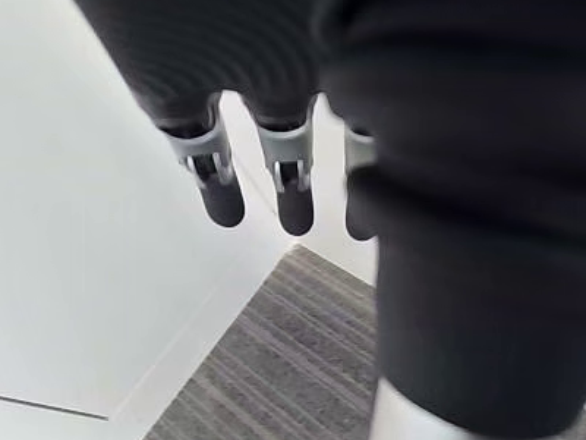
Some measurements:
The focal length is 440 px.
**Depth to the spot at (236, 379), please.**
Roughly 0.650m

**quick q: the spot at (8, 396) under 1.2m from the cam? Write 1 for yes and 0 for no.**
1

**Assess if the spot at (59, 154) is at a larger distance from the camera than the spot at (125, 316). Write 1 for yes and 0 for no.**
0

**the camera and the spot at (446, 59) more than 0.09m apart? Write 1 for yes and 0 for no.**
0

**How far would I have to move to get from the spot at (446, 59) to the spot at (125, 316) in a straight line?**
Roughly 0.582m

